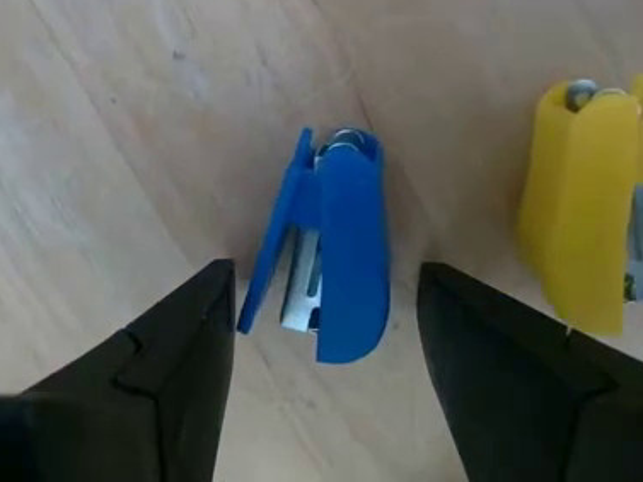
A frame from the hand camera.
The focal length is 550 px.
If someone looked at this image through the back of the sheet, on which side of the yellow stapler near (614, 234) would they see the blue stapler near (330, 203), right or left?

right

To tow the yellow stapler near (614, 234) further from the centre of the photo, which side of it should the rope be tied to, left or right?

right

